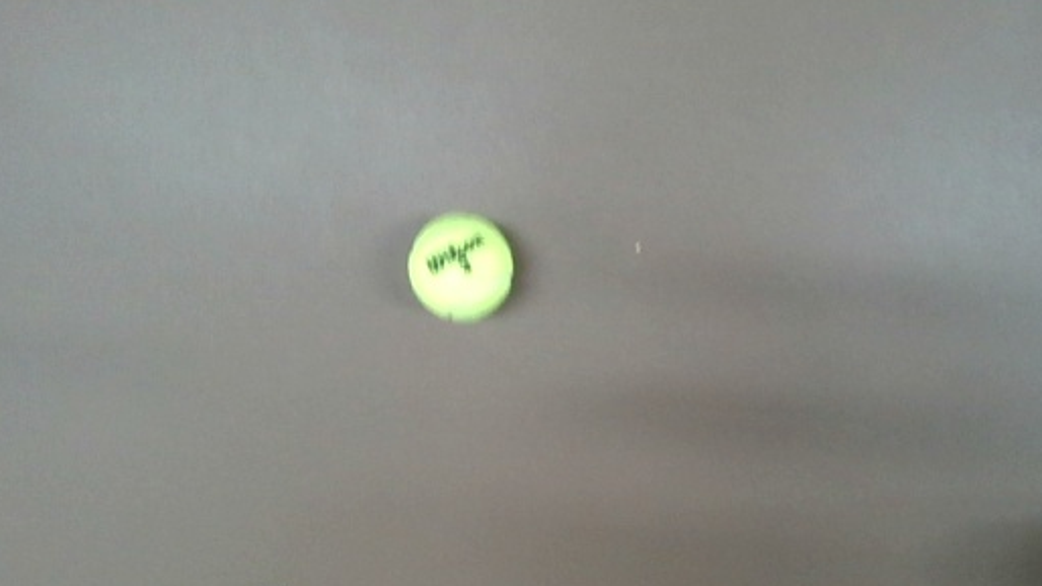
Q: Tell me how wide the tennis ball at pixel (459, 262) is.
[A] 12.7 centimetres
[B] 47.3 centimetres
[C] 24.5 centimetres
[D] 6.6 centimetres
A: D
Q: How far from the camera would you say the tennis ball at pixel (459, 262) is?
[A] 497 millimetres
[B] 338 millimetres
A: A
